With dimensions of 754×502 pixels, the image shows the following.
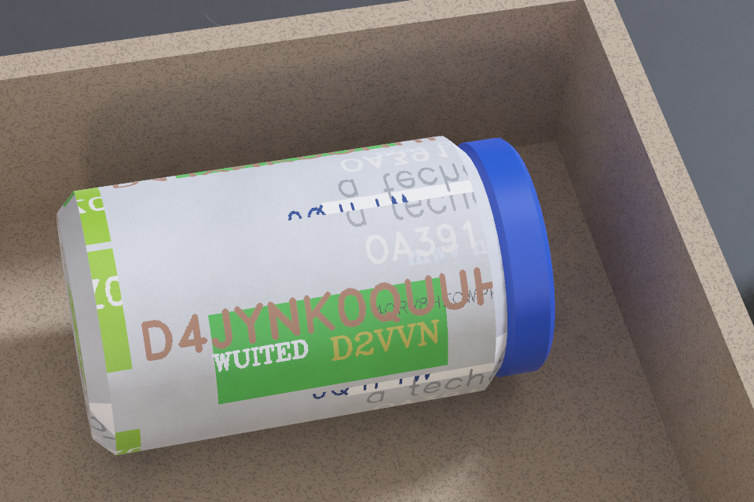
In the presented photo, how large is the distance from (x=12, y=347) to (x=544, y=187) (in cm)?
19.2

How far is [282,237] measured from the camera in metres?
0.557

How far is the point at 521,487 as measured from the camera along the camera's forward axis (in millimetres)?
604

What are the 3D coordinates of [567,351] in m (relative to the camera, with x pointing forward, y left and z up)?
(0.635, -0.063, -0.033)

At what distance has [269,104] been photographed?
637mm

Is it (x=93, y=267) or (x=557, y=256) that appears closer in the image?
(x=93, y=267)

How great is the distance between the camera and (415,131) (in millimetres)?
667

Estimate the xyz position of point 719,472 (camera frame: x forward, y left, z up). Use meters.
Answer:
(0.575, -0.102, -0.066)

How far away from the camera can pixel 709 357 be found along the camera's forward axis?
22.37 inches

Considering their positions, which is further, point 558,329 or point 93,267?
point 558,329

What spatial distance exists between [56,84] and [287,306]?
0.114m

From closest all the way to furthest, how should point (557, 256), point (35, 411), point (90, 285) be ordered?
point (90, 285)
point (35, 411)
point (557, 256)

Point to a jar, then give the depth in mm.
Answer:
(304, 289), 555 mm

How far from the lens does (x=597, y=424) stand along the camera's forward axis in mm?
619

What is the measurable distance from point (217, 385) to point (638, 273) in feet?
0.488

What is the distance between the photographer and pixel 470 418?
61.8 centimetres

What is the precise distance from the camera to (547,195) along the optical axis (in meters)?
0.675

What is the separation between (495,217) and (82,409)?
14.8 centimetres
